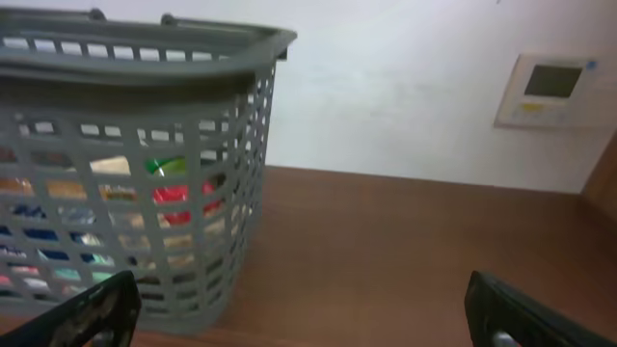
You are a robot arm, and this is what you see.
* **camera distance difference the spot at <14, 110> vs the spot at <507, 313>:** 101 millimeters.
* **depth of the spot at <59, 166>:** 201 millimeters.
* **est. distance the spot at <536, 261> to the spot at <14, 110>:** 600 millimeters.
* **the spot at <227, 296> distance from viewpoint:** 346 millimeters.
* **the spot at <536, 261> depth:** 456 millimeters.
* **depth at the spot at <99, 88>:** 163 millimeters.
* **the spot at <59, 166> ↔ the spot at <507, 313> distance:** 247 millimeters.
